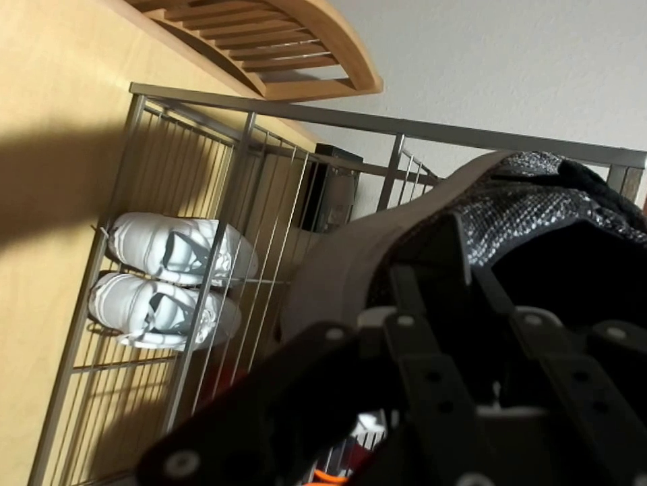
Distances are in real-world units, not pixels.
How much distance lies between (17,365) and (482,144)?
2.133ft

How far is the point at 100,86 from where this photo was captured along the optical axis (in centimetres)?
67.3

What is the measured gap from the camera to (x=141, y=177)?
0.762 meters

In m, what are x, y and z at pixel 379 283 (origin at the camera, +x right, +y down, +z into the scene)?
(0.019, 0.013, 0.166)

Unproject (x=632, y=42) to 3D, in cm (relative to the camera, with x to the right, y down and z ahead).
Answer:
(65.1, -42.2, 101.3)

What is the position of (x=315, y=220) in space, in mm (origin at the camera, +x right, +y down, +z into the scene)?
(-17, -51, 1118)

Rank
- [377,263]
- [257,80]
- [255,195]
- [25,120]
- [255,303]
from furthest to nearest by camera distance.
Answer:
1. [257,80]
2. [255,303]
3. [255,195]
4. [25,120]
5. [377,263]

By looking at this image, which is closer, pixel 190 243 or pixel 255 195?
pixel 190 243

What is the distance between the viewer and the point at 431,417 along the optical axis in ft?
0.276

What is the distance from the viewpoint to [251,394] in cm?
9.9

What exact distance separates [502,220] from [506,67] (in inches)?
43.21

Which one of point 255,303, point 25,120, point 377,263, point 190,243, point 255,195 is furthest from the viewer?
point 255,303

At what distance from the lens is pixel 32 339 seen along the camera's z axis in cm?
68.7

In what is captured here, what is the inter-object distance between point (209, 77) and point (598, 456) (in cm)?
84.1

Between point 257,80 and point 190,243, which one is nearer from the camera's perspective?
point 190,243

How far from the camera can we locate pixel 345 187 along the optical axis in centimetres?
115.0

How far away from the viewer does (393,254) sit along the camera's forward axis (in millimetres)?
169

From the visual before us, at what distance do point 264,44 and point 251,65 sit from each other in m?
0.103

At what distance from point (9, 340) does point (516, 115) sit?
1037 millimetres

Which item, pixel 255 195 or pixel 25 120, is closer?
pixel 25 120

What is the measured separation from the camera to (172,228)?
708 millimetres

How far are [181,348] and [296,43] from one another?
2.079ft

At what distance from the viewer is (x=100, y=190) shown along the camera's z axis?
0.712m
